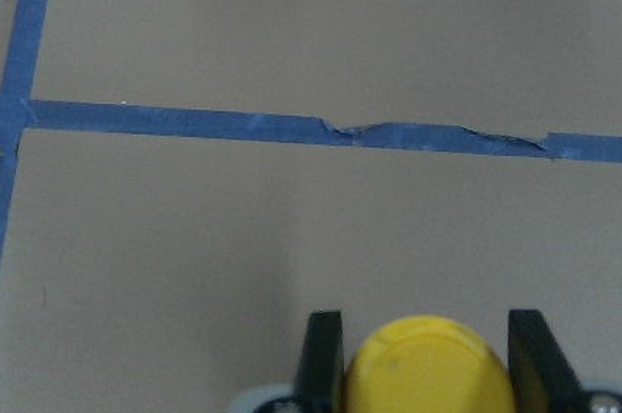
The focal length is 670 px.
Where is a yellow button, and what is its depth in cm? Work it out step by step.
Position in the image: (427, 386)
Endpoints: (346, 387), (509, 387)
Apparent size = 509 - 346 = 163 px
Physical size ≈ 3.5 cm
Depth = focal length · physical size / apparent size = 670 · 3.5 / 163 = 14.4 cm
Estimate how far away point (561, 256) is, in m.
0.236
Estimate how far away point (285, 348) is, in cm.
21.7
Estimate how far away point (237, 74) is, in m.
0.240
